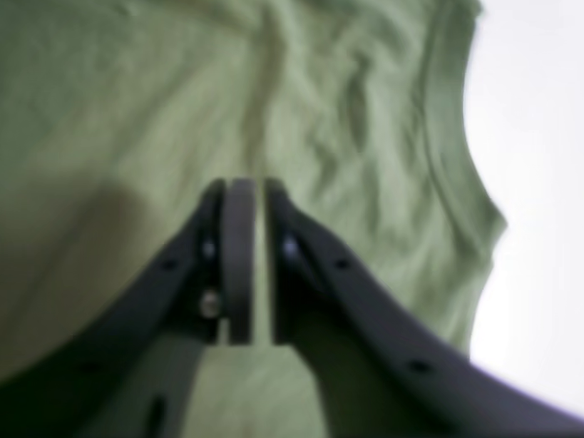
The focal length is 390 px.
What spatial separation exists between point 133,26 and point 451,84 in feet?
0.615

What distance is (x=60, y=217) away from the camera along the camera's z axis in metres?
0.180

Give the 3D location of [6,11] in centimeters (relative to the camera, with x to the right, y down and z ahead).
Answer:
(-15.0, -10.9, 19.3)

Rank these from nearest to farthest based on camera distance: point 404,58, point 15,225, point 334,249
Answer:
point 334,249 < point 15,225 < point 404,58

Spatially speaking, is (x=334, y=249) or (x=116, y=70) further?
(x=116, y=70)

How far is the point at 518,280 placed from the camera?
0.233 meters

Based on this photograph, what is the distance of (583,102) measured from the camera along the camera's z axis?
270 mm

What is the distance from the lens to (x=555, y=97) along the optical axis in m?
0.265

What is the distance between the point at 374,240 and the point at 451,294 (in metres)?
0.051

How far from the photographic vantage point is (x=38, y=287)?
17.2cm

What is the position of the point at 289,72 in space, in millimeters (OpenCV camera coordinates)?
(-2, -82, 222)

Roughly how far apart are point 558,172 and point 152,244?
0.800 ft

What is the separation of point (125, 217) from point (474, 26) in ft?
0.795

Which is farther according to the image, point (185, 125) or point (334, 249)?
point (185, 125)

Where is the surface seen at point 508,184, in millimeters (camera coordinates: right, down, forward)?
(127, -20, 244)

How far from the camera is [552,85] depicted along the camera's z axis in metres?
0.266

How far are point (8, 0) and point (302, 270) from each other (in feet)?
0.741

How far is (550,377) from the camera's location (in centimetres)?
22.7

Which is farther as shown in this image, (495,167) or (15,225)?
(495,167)

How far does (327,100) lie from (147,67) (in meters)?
0.100

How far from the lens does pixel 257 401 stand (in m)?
0.184

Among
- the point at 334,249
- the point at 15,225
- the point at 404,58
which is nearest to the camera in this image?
the point at 334,249

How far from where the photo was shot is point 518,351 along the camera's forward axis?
22.5cm
